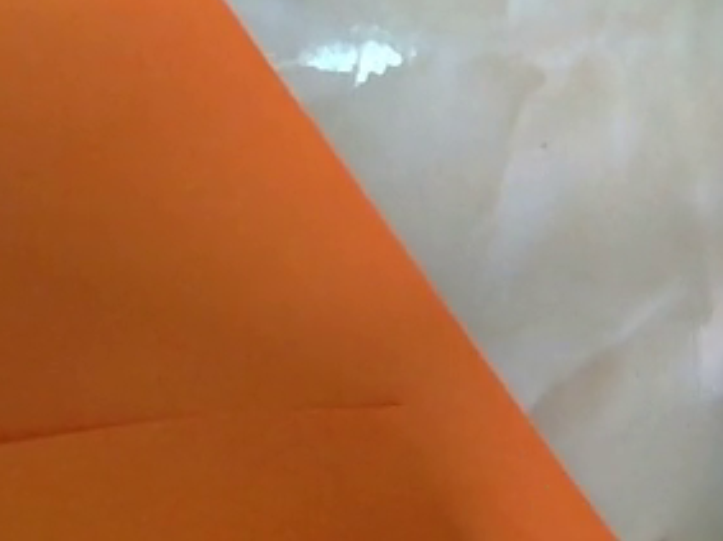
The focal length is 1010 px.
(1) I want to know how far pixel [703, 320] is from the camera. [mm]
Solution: Its depth is about 111 mm.
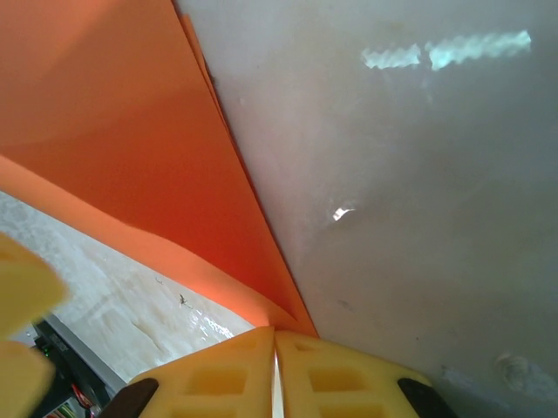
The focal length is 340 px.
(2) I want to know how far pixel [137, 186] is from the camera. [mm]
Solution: Its depth is about 93 mm.
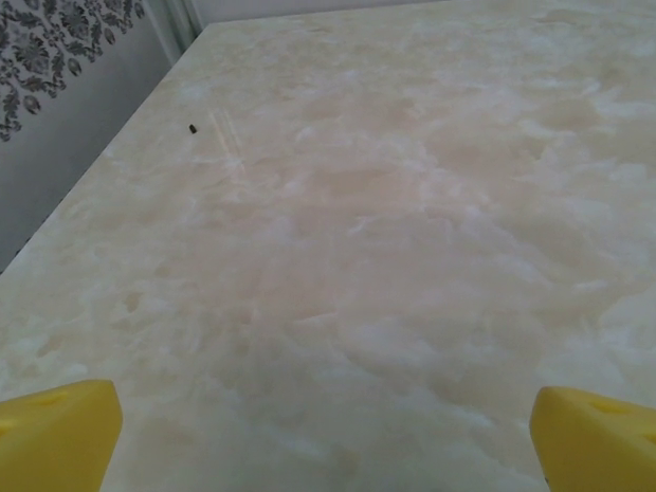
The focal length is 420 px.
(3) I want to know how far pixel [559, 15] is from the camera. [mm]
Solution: Its depth is about 357 mm.
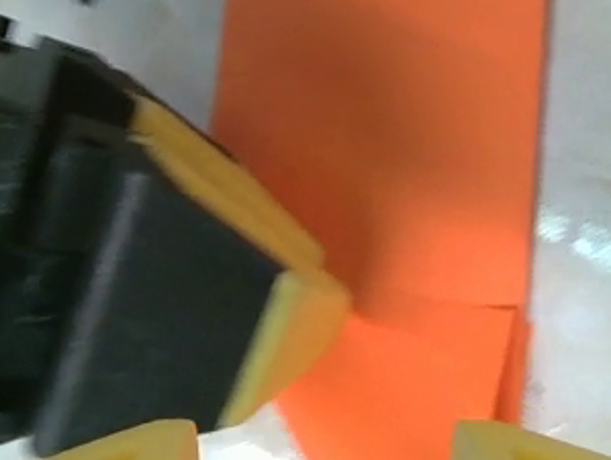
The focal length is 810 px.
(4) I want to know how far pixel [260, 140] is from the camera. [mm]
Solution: Its depth is about 220 mm.
